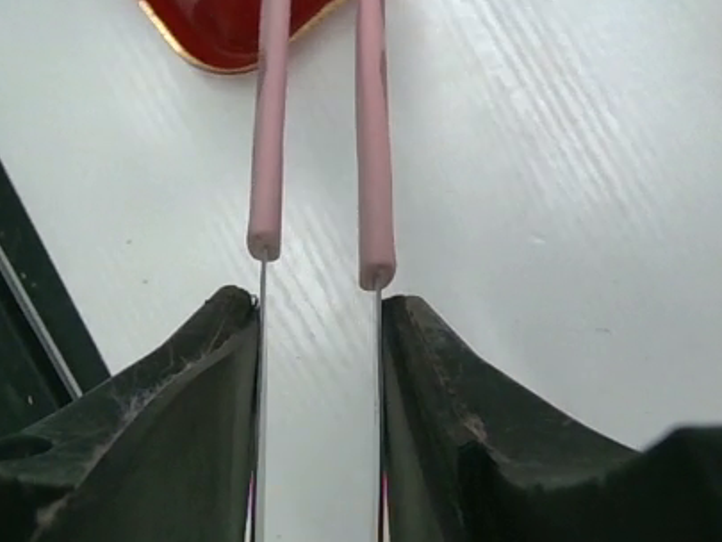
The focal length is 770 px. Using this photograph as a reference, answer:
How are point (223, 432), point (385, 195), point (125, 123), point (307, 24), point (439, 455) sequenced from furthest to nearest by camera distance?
point (125, 123) > point (307, 24) > point (385, 195) > point (223, 432) > point (439, 455)

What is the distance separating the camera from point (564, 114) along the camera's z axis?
29.4 centimetres

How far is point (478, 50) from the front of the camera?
0.970 feet

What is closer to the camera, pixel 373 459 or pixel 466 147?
pixel 466 147

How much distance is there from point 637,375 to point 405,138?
12.8 cm

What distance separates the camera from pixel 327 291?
31.7 centimetres

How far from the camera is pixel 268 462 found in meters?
0.331

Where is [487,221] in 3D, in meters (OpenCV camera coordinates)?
(0.049, -0.020, 0.304)

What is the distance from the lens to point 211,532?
8.9cm

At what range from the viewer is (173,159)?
1.048 ft

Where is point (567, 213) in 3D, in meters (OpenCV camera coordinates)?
(0.080, -0.023, 0.299)

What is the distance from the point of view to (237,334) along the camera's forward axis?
114 mm

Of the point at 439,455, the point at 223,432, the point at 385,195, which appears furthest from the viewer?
the point at 385,195

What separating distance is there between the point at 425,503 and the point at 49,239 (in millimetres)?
289

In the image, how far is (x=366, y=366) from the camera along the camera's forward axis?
12.56 inches

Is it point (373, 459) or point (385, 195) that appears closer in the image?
point (385, 195)

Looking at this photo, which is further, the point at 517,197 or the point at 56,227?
the point at 56,227

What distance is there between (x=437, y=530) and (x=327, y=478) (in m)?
0.261

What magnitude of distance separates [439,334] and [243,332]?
0.029 meters

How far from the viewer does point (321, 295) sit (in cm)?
31.8

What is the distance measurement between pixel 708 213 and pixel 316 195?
15.0 cm

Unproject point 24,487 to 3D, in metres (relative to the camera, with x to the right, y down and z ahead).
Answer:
(-0.019, 0.012, 0.043)

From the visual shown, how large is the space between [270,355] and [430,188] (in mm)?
96
